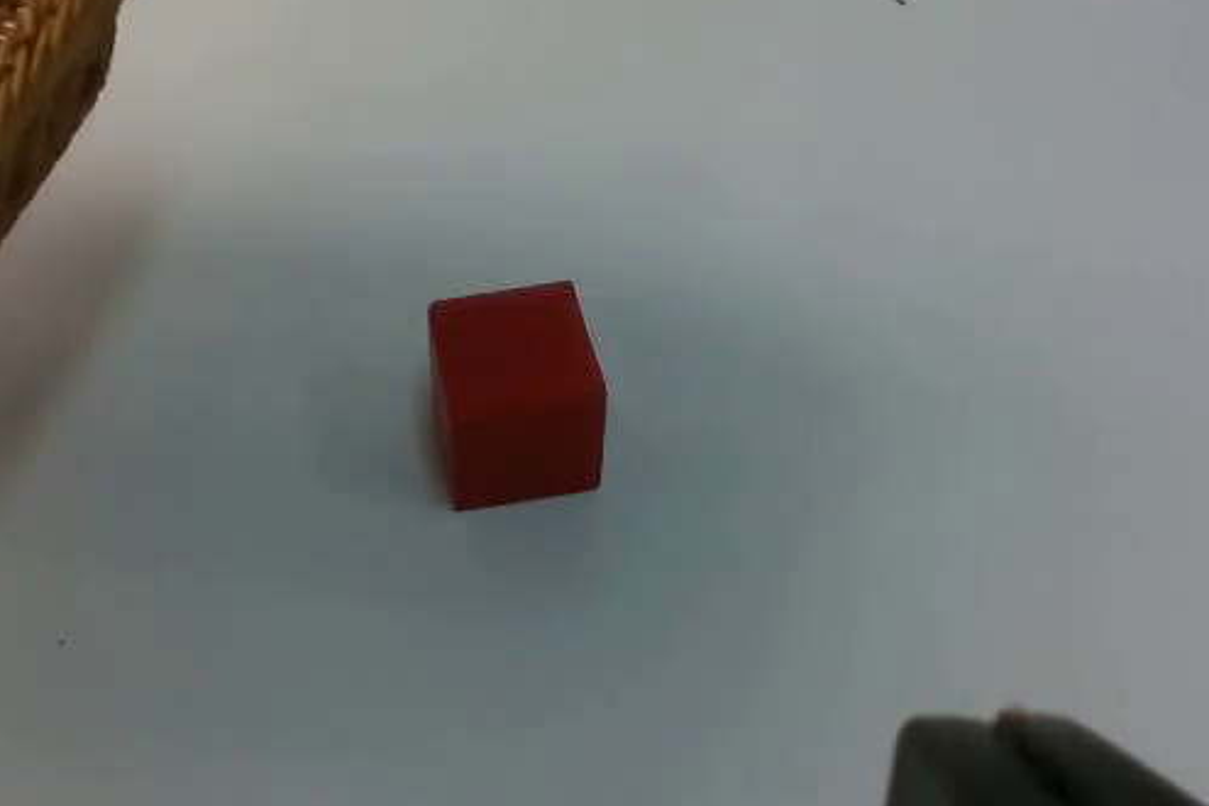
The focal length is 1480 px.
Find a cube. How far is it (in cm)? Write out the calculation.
Pixel: (516, 370)
Endpoints: (504, 290), (534, 498)
Size in the image = sqrt((534 - 504)**2 + (498 - 290)**2) = 210 px
Real size ~ 6.9 cm
Depth = focal length * real size / size in the image = 1480 * 6.9 / 210 = 48.6 cm
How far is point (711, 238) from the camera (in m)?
0.577
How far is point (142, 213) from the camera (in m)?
0.599
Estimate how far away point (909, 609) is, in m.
0.460
